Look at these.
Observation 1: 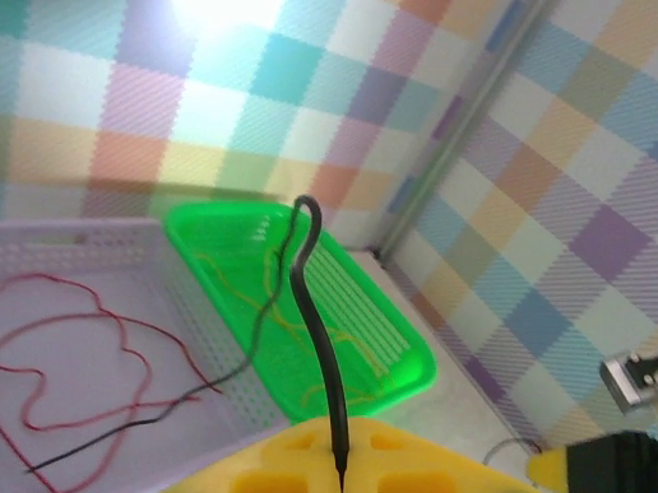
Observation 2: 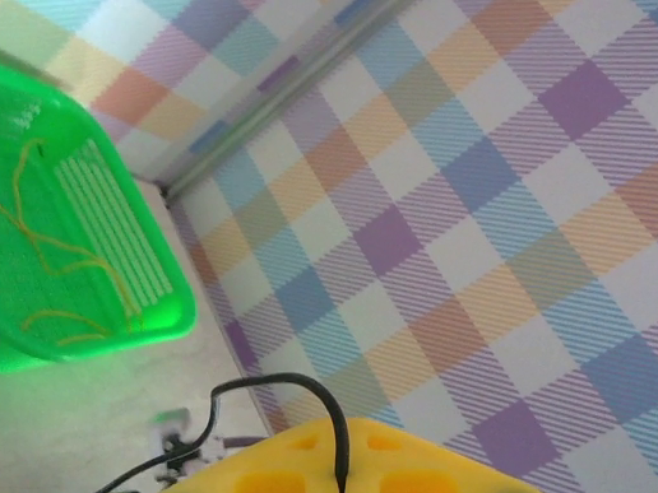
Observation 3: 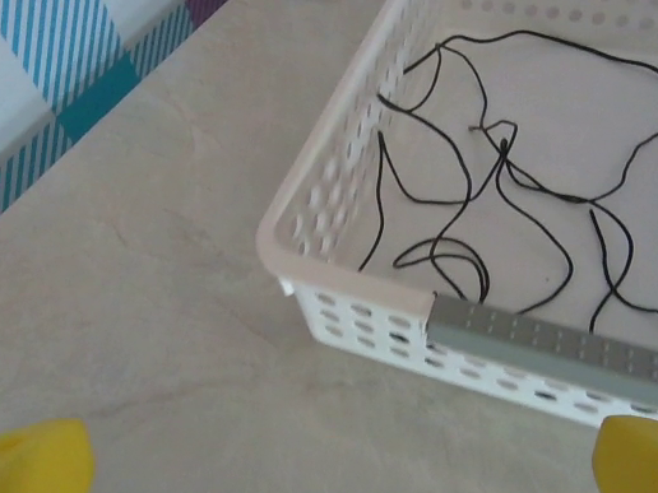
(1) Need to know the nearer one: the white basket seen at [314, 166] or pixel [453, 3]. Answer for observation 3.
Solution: the white basket seen at [314, 166]
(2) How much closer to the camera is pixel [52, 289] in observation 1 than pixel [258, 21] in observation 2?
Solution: 17.2 centimetres
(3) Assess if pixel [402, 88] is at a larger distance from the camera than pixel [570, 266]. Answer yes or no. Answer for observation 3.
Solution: yes
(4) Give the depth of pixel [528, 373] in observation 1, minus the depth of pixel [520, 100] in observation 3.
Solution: 51.8 centimetres
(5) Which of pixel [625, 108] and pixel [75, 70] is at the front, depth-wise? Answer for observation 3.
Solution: pixel [625, 108]
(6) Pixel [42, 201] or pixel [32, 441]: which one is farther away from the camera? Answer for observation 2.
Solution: pixel [42, 201]
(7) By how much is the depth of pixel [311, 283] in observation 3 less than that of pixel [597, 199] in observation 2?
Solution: 52.5 centimetres
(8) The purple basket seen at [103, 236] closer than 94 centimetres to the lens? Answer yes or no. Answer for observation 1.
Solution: yes
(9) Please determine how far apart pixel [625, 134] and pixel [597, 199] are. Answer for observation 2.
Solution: approx. 9.6 centimetres
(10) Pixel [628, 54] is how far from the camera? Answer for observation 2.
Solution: approx. 68.9 centimetres
